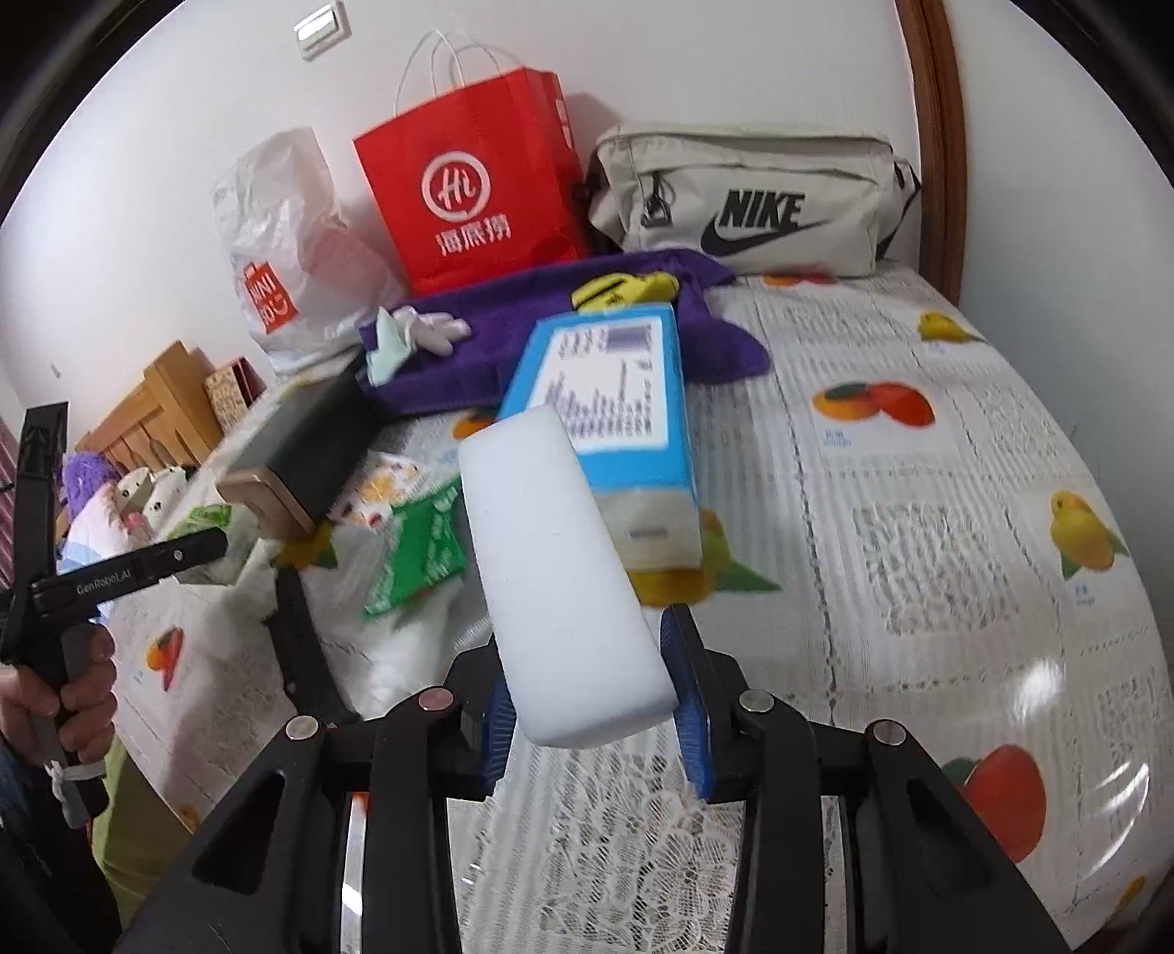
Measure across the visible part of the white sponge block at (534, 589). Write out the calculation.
Real span ≈ 3.0 cm
Edge pixels: (488, 608), (618, 557)
Apparent span = √((618 − 488)² + (608 − 557)²) = 140 px
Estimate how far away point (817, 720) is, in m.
0.137
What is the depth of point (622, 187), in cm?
40.5
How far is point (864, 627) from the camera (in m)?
0.156
